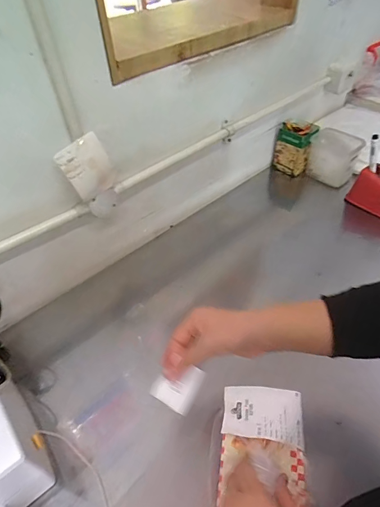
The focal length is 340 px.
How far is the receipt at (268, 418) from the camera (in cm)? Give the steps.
Edge pixels: (222, 418), (302, 418)
Actual size ≈ 11.5 cm
Apparent size = 302 − 222 = 80 px
Distance from the camera = focal length × actual size / apparent size = 340 × 11.5 / 80 = 48.9 cm
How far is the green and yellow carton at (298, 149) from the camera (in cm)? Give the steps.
Edge pixels: (309, 123), (291, 177)
Actual size ≈ 16.6 cm
Apparent size = √((309 − 291)² + (177 − 123)²) = 57 px
Distance from the camera = focal length × actual size / apparent size = 340 × 16.6 / 57 = 99.0 cm
